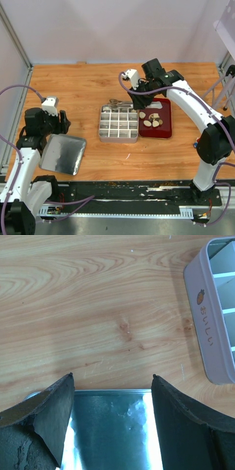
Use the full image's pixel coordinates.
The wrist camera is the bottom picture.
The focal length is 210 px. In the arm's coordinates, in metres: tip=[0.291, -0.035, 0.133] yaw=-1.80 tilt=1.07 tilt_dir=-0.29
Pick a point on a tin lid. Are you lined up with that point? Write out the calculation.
Tin lid: at (108, 431)
Going straight down, the gripper lands at: (101, 384)
Gap right in the image ~ 0.010 m
Gap up in the image ~ -0.057 m
Image right, in the arm's axes = (cos(yaw), sin(yaw)) = (cos(-1.80), sin(-1.80)) = (-0.227, -0.974)
Image up, in the arm's axes = (-sin(yaw), cos(yaw)) = (0.974, -0.227)
Move = gap right * image right + gap up * image up = 0.010 * (-0.227, -0.974) + (-0.057) * (0.974, -0.227) = (-0.058, 0.003) m
New position = tip + move = (0.291, -0.035) + (-0.058, 0.003) = (0.233, -0.032) m
Length of the move = sqrt((-0.058)**2 + 0.003**2) = 0.058 m
Lined up (within 0.02 m)? 0.058 >= 0.02, so no
